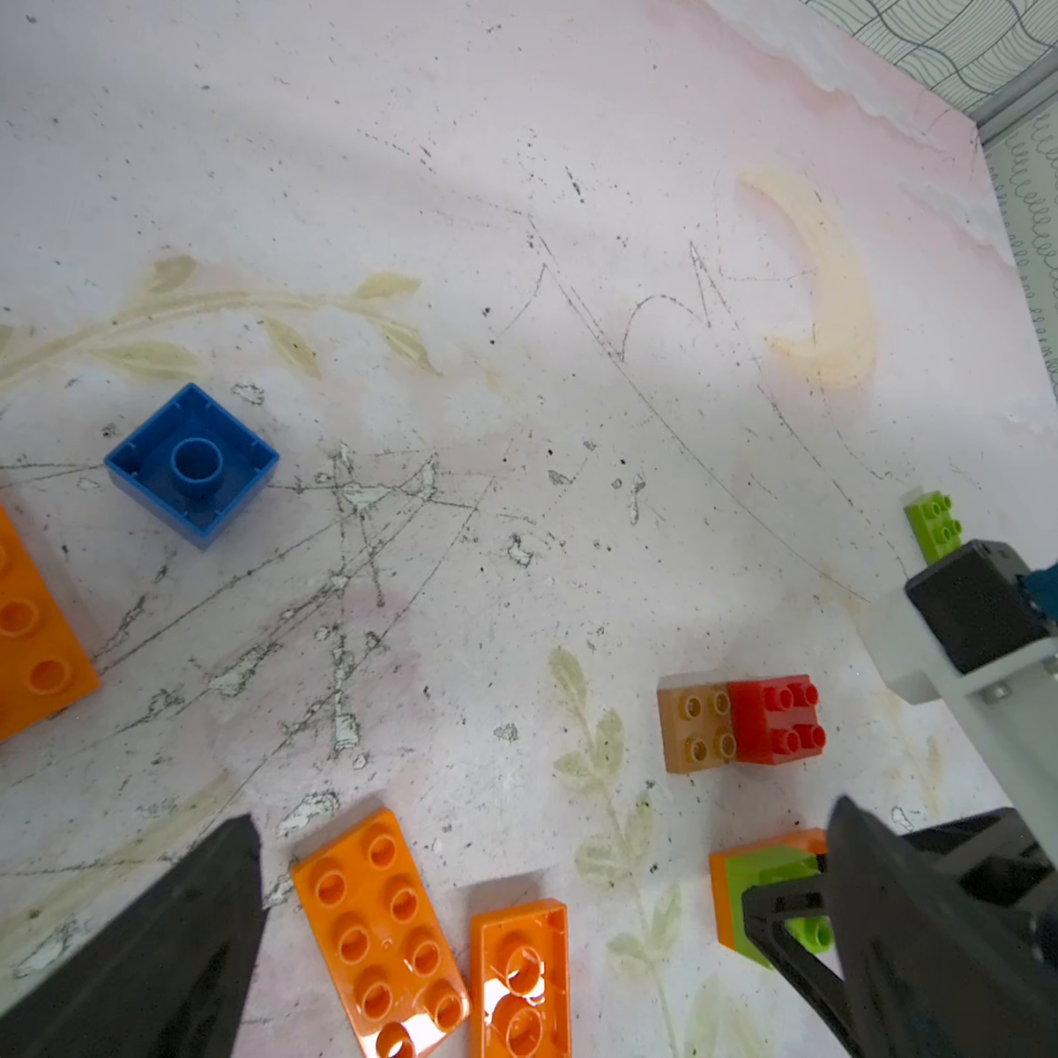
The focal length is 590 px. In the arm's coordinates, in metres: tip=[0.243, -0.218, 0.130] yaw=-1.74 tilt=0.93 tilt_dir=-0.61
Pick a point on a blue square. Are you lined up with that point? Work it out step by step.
Blue square: at (192, 465)
Spot straight below the gripper: (370, 795)
Gap right in the image ~ -0.064 m
Gap up in the image ~ 0.086 m
Image right, in the arm's axes = (cos(yaw), sin(yaw)) = (cos(-1.74), sin(-1.74)) = (-0.168, -0.986)
Image up, in the arm's axes = (-sin(yaw), cos(yaw)) = (0.986, -0.168)
Move = gap right * image right + gap up * image up = -0.064 * (-0.168, -0.986) + 0.086 * (0.986, -0.168) = (0.096, 0.049) m
New position = tip + move = (0.243, -0.218) + (0.096, 0.049) = (0.339, -0.169) m
Distance to move = sqrt(0.096**2 + 0.049**2) = 0.108 m
Lined up (within 0.02 m)? 0.108 >= 0.02, so no
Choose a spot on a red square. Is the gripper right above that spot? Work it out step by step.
Red square: at (774, 707)
Spot straight below the gripper: (370, 795)
Gap right in the image ~ 0.155 m
Gap up in the image ~ 0.026 m
Image right, in the arm's axes = (cos(yaw), sin(yaw)) = (cos(-1.74), sin(-1.74)) = (-0.168, -0.986)
Image up, in the arm's axes = (-sin(yaw), cos(yaw)) = (0.986, -0.168)
Move = gap right * image right + gap up * image up = 0.155 * (-0.168, -0.986) + 0.026 * (0.986, -0.168) = (0.000, -0.157) m
New position = tip + move = (0.243, -0.218) + (0.000, -0.157) = (0.243, -0.375) m
Distance to move = sqrt(0.000**2 + (-0.157)**2) = 0.157 m
Lined up (within 0.02 m)? 0.157 >= 0.02, so no
